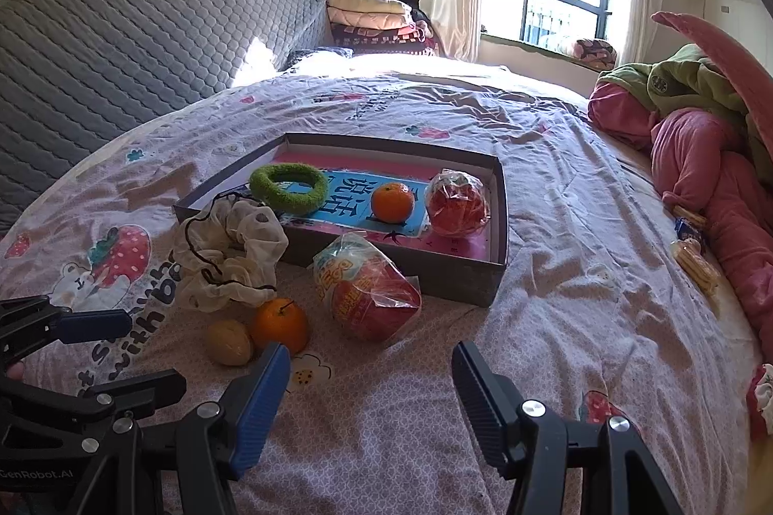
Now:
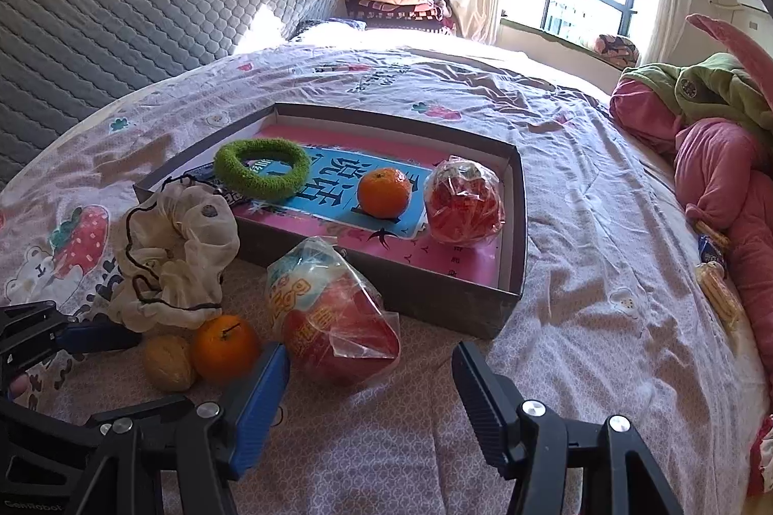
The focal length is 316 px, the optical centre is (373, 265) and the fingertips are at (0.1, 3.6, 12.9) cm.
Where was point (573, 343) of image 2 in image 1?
[557, 309]
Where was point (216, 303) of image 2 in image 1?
[273, 286]
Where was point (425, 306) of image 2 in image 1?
[435, 282]
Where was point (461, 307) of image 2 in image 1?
[463, 279]
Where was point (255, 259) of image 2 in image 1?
[293, 259]
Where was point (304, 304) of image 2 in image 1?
[350, 276]
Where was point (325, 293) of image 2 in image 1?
[364, 266]
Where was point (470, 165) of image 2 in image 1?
[459, 175]
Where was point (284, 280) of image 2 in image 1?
[331, 262]
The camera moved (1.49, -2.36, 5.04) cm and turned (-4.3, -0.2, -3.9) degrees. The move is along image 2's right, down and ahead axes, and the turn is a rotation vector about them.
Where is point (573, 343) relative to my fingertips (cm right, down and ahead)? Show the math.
Match in image 1: (557, 309)
Lens distortion: too large to triangulate
Estimated depth ≈ 16.9 cm
Right of the camera ≈ 12.9 cm
Down from the camera ≈ 5.0 cm
Offset = (right, down, depth) - fingertips = (12.9, 5.0, 16.9) - (0.1, 3.6, 12.9) = (12.8, 1.4, 4.0) cm
Would closing now pinch that exact spot? no
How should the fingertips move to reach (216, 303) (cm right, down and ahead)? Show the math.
Match in image 1: (273, 286)
Lens distortion: too large to triangulate
Estimated depth ≈ 13.9 cm
Right of the camera ≈ -7.6 cm
Down from the camera ≈ 1.8 cm
Offset = (right, down, depth) - fingertips = (-7.6, 1.8, 13.9) - (0.1, 3.6, 12.9) = (-7.7, -1.8, 1.0) cm
Would closing now pinch that exact spot? no
